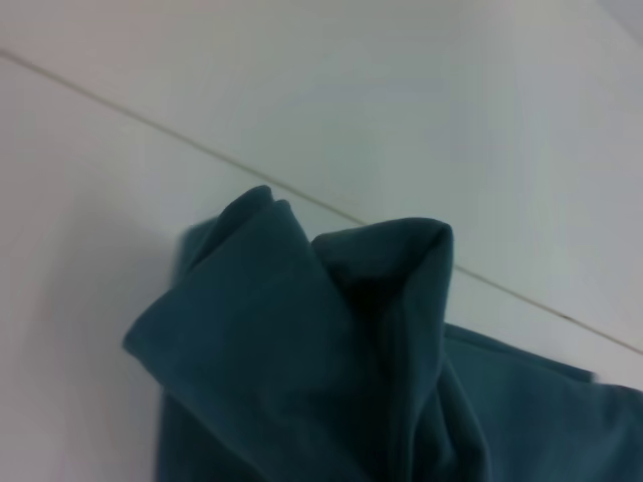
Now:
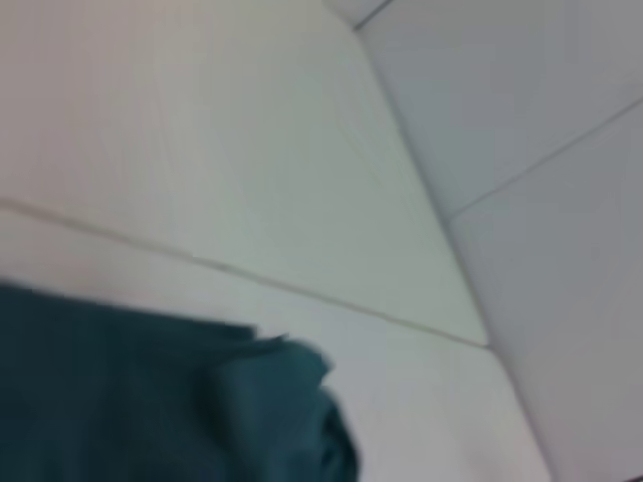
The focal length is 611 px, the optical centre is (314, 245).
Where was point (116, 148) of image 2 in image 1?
[489, 220]
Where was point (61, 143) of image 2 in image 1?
[460, 218]
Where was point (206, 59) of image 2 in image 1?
[540, 134]
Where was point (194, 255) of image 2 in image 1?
[541, 310]
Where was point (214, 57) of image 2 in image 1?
[545, 131]
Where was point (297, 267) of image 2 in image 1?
[613, 325]
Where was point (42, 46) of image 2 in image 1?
[444, 141]
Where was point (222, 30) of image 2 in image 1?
[550, 104]
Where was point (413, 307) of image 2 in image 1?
out of view
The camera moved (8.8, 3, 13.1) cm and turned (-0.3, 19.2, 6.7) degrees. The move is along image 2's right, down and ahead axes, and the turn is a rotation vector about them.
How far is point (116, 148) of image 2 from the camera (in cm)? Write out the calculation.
In image 1: (489, 220)
Lens distortion: small
Corrected for the turn = (489, 220) rotated by (0.3, -19.2, -6.7) degrees = (276, 210)
Shift in x = 276 - 116 = 160 px
Pixels from centre = 276 - 314 = -38 px
Depth = (focal length * move right - pixels from centre * move ahead) / shift = (611 * 8.8 - (-38) * 13.1) / 160 = (5376.8 - (-497.8)) / 160 = 5874.6 / 160 = 36.7 cm
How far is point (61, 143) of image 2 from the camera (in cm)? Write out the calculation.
In image 1: (460, 218)
Lens distortion: small
Corrected for the turn = (460, 218) rotated by (0.3, -19.2, -6.7) degrees = (249, 211)
Shift in x = 249 - 61 = 188 px
Pixels from centre = 249 - 314 = -65 px
Depth = (focal length * move right - pixels from centre * move ahead) / shift = (611 * 8.8 - (-65) * 13.1) / 188 = (5376.8 - (-851.5)) / 188 = 6228.3 / 188 = 33.1 cm
